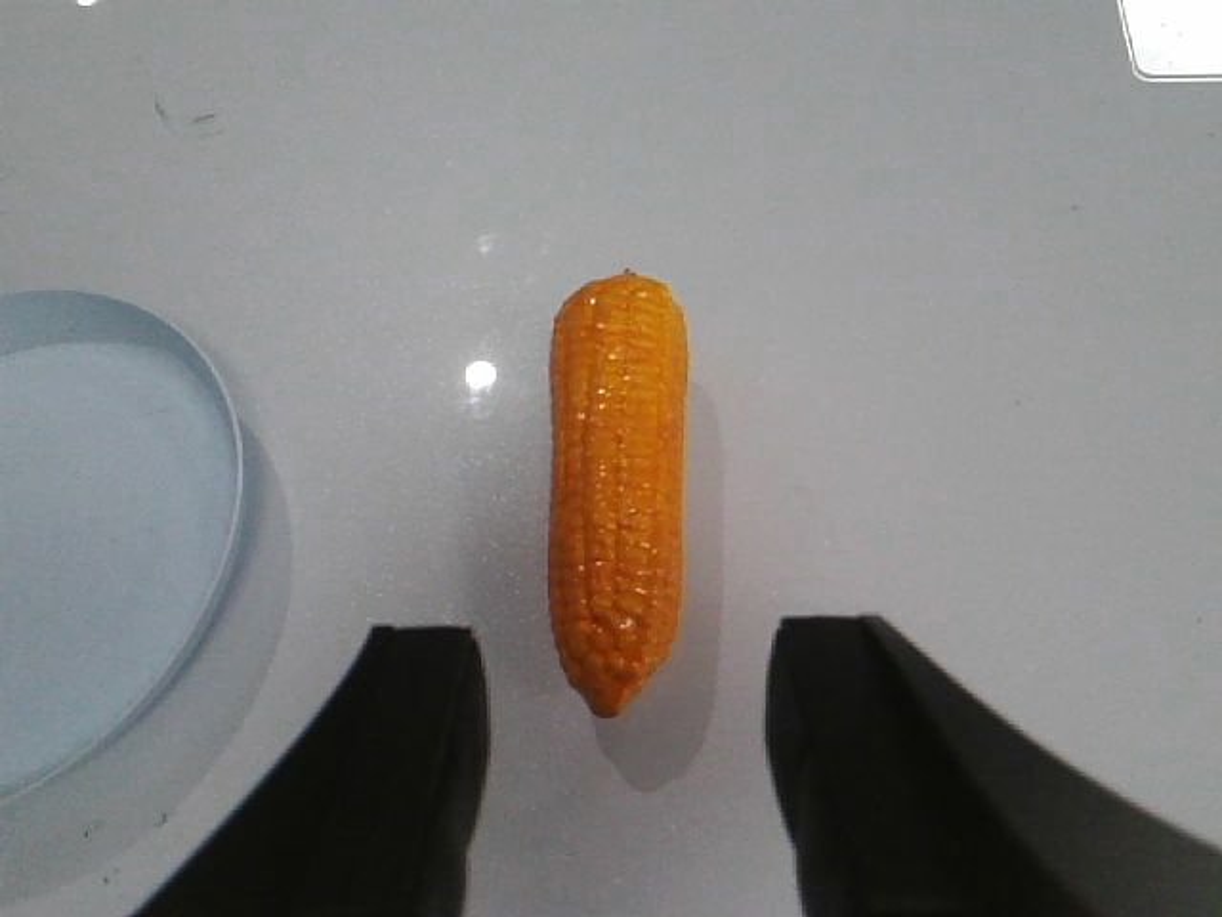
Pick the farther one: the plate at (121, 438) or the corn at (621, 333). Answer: the plate
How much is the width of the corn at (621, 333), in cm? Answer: 3.8 centimetres
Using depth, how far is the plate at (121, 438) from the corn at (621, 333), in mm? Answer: 187 millimetres
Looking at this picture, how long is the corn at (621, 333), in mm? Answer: 132 millimetres
